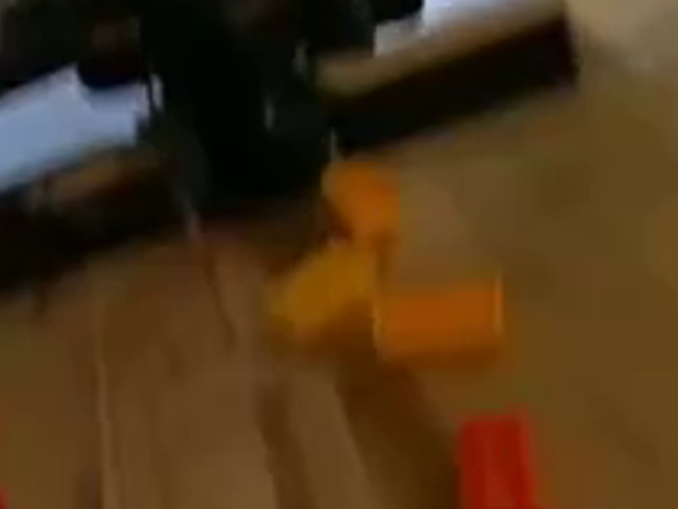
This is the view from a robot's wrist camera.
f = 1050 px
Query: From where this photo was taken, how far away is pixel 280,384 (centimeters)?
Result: Depth: 56.4 centimeters.
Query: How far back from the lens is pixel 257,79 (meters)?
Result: 0.709 meters from the camera.
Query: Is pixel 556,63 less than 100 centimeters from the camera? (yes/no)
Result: Yes
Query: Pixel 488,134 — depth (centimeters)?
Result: Estimated at 73.3 centimeters.
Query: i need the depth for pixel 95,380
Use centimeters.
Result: I'd estimate 61.3 centimeters.
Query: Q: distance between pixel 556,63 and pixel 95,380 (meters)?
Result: Approximately 0.396 meters.
